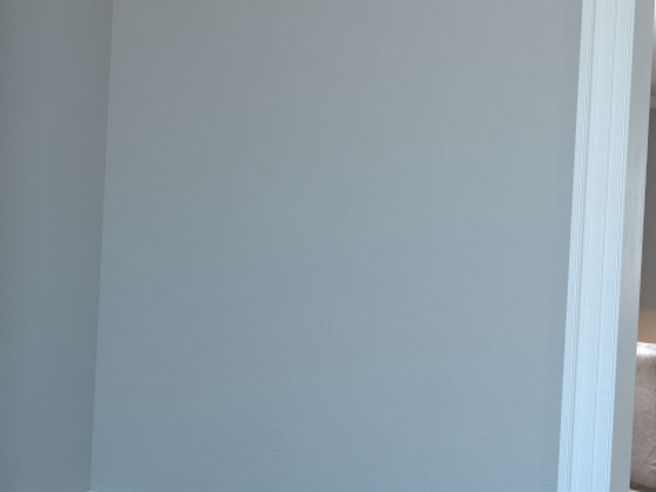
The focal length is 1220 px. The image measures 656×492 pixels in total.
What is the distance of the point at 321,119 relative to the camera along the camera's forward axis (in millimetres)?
3563

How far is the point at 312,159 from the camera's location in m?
3.57

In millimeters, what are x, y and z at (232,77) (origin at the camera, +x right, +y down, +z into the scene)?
(-283, -501, 3710)

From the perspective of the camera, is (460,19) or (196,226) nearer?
(460,19)

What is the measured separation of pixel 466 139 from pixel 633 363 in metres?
0.76

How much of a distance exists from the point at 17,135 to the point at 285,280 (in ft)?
2.83

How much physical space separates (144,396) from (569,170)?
1499 mm

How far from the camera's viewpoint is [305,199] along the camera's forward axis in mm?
3575

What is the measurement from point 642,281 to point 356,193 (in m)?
7.27

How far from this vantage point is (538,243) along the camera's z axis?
3.24m

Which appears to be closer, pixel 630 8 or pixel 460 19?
pixel 630 8

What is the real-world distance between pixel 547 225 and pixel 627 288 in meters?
0.27

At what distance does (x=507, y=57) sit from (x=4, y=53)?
140 cm

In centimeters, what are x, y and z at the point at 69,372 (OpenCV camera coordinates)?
(-78, 39, 378)

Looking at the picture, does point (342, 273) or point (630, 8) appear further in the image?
point (342, 273)

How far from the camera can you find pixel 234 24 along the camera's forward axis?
3.71m

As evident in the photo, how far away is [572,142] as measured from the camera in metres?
3.21

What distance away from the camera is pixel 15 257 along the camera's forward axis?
356 centimetres

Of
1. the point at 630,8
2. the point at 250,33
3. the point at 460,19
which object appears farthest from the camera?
the point at 250,33

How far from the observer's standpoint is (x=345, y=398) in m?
3.49

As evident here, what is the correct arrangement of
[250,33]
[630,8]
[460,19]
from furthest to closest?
[250,33]
[460,19]
[630,8]

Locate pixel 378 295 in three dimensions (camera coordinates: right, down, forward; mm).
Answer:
(143, 141, 3453)

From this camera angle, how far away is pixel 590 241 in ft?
10.4
